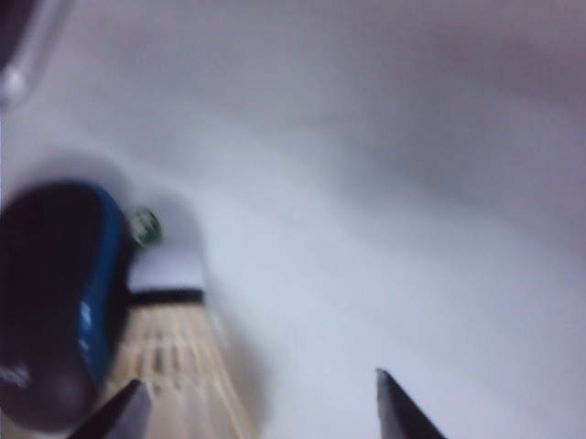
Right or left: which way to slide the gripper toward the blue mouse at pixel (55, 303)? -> left
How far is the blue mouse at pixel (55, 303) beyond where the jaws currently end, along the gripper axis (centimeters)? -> 4.5
